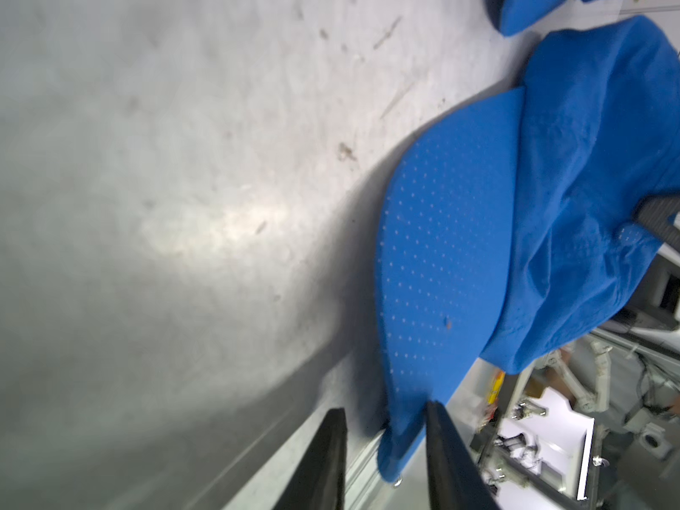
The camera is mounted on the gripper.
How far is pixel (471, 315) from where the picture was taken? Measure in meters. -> It's roughly 0.120m from the lens.
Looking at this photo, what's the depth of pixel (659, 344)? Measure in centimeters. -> Depth: 27.6cm.
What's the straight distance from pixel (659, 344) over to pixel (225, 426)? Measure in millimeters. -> About 435mm.
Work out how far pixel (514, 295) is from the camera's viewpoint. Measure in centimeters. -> It's about 14.1cm away.
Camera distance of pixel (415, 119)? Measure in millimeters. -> Looks like 86mm.
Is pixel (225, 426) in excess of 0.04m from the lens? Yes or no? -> Yes.
